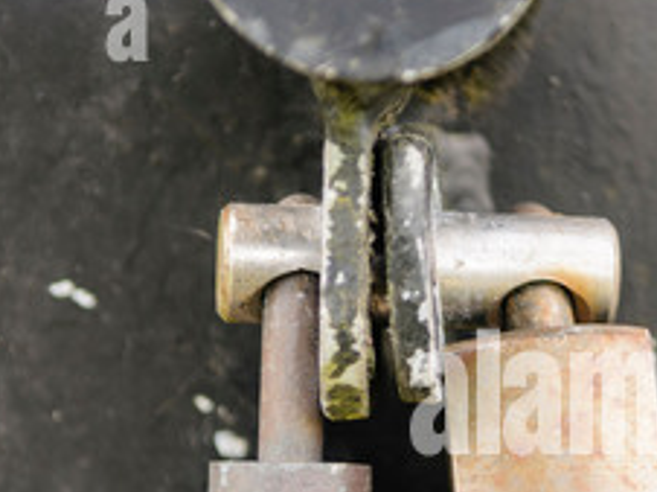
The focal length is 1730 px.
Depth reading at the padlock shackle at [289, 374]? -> It's roughly 10.0 inches from the lens.
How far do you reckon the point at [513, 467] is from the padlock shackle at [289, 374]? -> I get 1.4 inches.
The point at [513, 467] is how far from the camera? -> Around 9.8 inches.
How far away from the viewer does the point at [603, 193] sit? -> It's 11.2 inches away.
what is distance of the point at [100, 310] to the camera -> It's roughly 11.0 inches from the lens.
